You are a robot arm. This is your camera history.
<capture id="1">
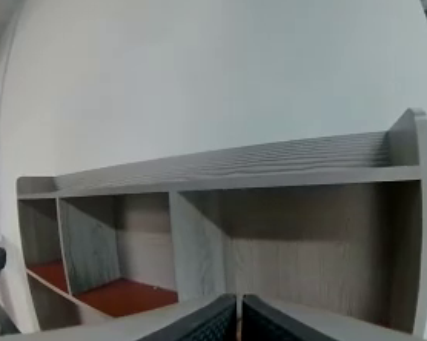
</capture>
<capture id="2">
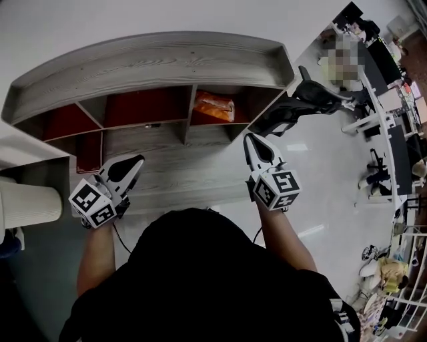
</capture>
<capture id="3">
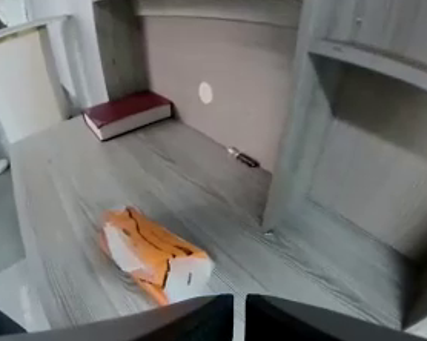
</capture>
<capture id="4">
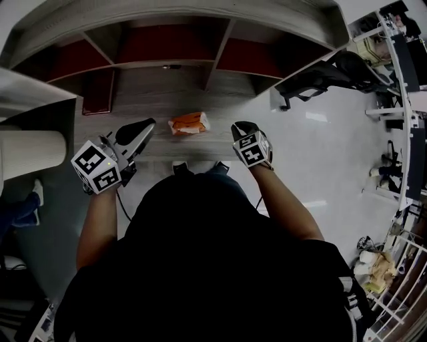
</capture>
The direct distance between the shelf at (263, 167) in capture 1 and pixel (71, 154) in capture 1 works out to 582 millimetres.
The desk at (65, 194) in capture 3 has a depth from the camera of 431 millimetres.
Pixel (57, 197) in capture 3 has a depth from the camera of 424 millimetres.
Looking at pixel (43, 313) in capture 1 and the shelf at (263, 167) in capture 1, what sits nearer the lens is the shelf at (263, 167) in capture 1.
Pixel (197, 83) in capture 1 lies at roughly 420 millimetres from the camera.
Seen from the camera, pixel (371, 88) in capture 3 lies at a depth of 259 millimetres.
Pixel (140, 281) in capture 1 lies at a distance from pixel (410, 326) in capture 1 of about 502 millimetres.
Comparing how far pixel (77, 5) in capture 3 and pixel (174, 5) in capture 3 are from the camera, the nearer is pixel (174, 5) in capture 3.
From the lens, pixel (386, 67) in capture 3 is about 142 millimetres away.
